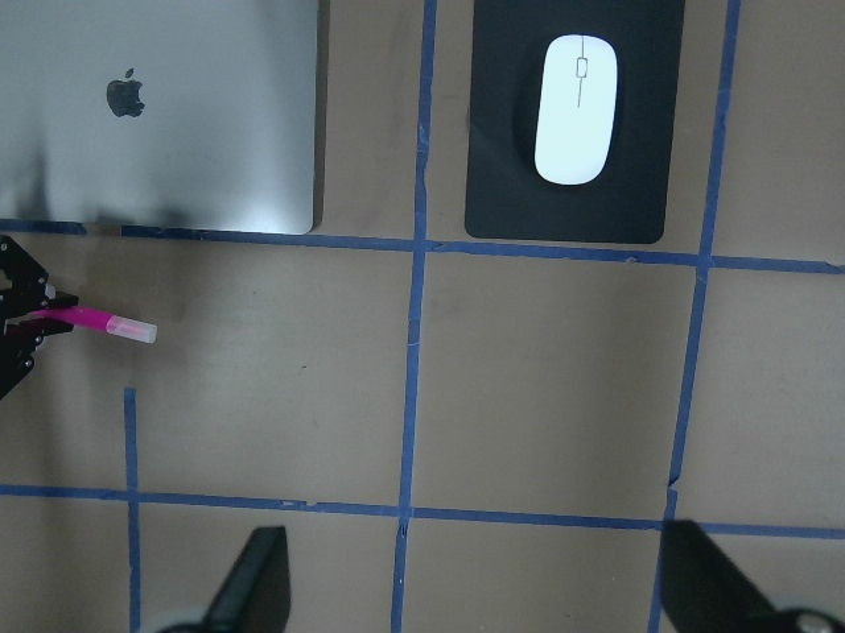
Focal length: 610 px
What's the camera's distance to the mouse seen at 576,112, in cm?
47.4 cm.
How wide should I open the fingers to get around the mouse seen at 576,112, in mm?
59 mm.
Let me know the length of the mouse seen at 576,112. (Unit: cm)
11.3 cm.
